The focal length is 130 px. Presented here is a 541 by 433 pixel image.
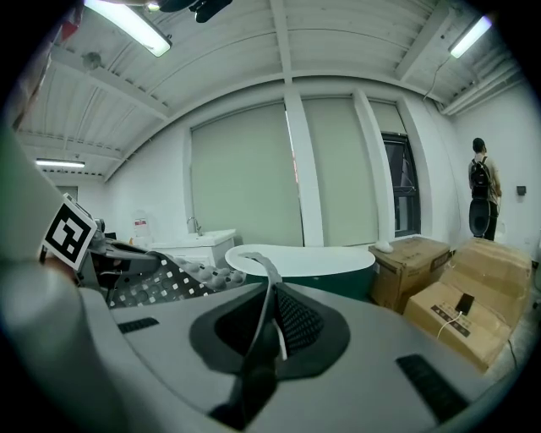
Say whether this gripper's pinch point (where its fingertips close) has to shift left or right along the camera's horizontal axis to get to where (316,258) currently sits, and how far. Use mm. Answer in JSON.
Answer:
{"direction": "right", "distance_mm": 464}

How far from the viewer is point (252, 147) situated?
63.58 inches

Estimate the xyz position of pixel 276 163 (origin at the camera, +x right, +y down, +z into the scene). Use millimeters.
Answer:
(64, -713, 1586)

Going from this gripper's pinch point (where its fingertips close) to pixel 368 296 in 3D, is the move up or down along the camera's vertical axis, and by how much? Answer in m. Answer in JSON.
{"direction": "down", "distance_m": 0.678}

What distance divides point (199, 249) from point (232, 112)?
6.575ft

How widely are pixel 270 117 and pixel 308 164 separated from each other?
939 millimetres

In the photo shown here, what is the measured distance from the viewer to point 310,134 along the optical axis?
146.7 cm

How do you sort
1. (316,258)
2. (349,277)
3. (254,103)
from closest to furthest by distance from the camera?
(349,277) < (316,258) < (254,103)

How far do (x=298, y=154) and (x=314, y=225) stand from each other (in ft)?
2.797

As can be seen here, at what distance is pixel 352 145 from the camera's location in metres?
1.392

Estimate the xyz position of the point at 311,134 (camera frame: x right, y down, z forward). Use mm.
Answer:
(522, -1112, 1465)

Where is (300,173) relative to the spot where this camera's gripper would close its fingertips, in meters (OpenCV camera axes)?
(0.337, -0.567, 1.301)

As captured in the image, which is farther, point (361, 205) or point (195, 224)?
point (195, 224)

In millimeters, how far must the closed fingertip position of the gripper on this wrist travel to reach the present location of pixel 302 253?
1272

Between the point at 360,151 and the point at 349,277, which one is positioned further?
the point at 360,151

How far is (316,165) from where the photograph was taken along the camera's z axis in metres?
1.491

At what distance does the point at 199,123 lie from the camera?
167.5 centimetres

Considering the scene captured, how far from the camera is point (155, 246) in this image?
1.185 m

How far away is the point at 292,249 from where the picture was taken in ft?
4.482

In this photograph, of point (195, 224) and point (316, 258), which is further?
point (195, 224)

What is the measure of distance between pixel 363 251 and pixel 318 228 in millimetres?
544

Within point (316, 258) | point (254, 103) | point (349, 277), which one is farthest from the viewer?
point (254, 103)

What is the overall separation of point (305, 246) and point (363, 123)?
1857 mm

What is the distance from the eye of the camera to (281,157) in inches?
61.86

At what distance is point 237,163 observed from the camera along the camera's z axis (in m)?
1.660

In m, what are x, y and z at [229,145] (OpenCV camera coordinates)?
(-0.616, -1.054, 1.659)

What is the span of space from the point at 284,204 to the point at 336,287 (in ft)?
3.612
